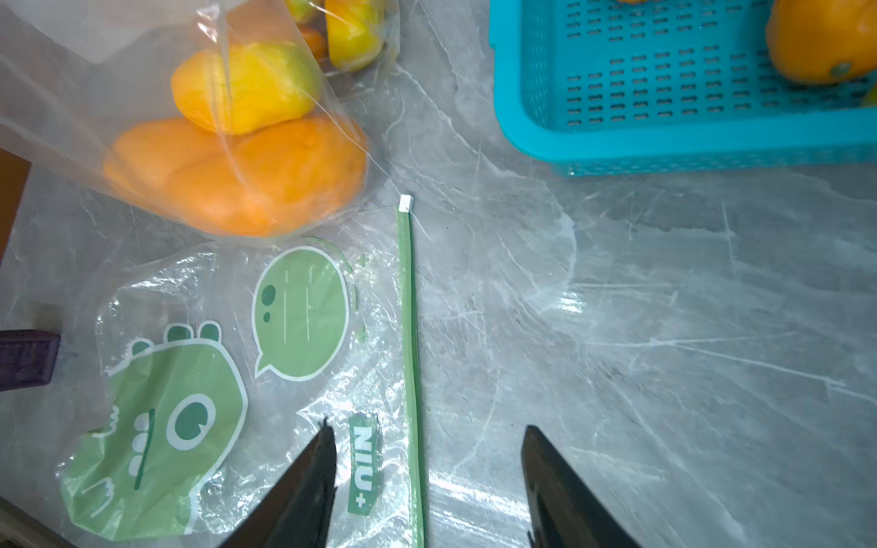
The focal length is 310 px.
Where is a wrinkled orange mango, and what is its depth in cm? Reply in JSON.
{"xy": [269, 181], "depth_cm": 22.4}
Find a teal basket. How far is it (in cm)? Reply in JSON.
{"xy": [644, 88], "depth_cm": 23.0}
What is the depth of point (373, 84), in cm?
30.2
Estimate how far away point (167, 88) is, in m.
0.234
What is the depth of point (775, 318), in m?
0.193
